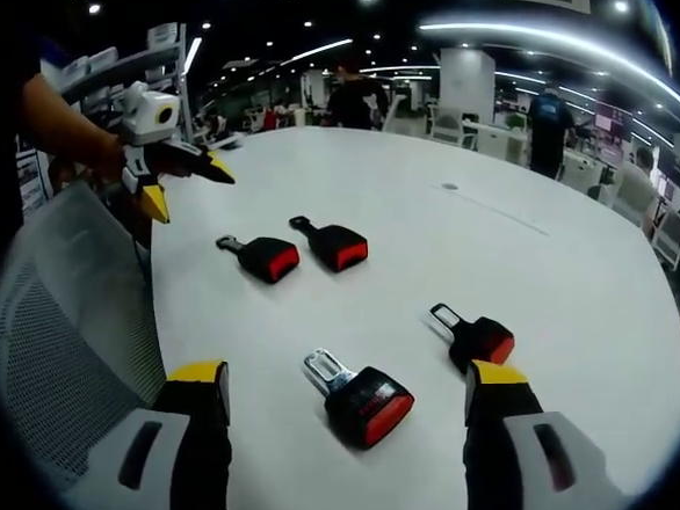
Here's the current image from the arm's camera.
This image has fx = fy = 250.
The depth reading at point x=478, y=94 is 342.7 centimetres.
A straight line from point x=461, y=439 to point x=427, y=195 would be 48.6 centimetres long.
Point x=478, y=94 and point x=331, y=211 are 503.0 centimetres apart.
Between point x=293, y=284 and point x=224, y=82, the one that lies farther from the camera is point x=224, y=82.
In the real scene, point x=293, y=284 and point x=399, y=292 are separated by 12.6 centimetres, point to point.
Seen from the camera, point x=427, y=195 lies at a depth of 51.8 centimetres.
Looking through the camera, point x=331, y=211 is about 45.4 centimetres away.
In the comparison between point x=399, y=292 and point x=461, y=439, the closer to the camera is point x=461, y=439.
